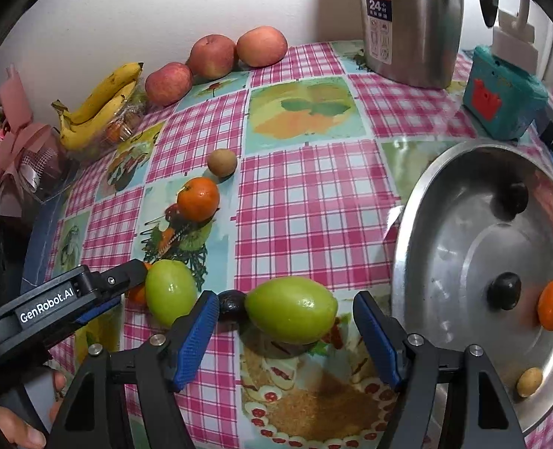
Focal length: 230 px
(1) is the surface at (x=372, y=171) behind the surface at (x=197, y=381) depth-wise
Reply YES or NO.
Solution: YES
(2) How far off is the surface at (x=255, y=358) from whoever took this picture?
Solution: 5.3 in
(3) From where the camera is, is the surface at (x=329, y=229) the more distant one compared to the surface at (x=144, y=256)? Reply YES or NO.
Solution: NO
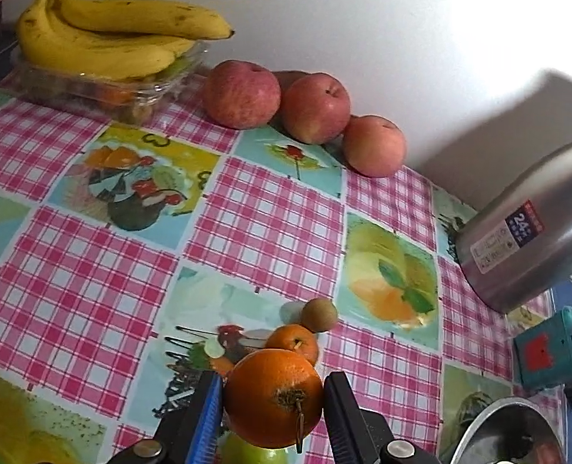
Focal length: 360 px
(4) is the surface at (x=224, y=285) behind the surface at (x=236, y=14) depth-wise
Reply YES or NO.
Solution: NO
(5) How far off is the surface at (x=125, y=134) from whoever took this picture?
Solution: 12.1 in
(6) From where the camera is, is the surface at (x=490, y=326) the more distant one compared to the surface at (x=79, y=156)? Reply YES or NO.
Solution: YES
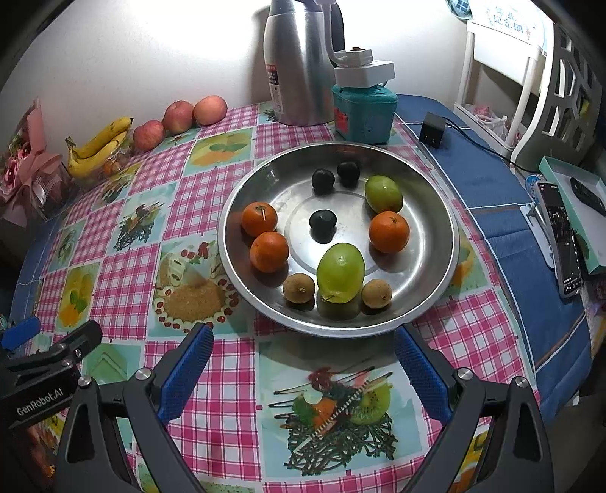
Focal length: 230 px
(7) is the surface at (x=249, y=181) behind the surface at (x=152, y=403) depth-wise
Reply YES or NO.
Solution: YES
(8) How far off is the surface at (x=365, y=175) from whoever took this picture?
Solution: 10.5 in
(9) From where the camera is, is the surface at (x=356, y=242) the more distant one compared to the surface at (x=208, y=108)? Reply YES or NO.
Solution: NO
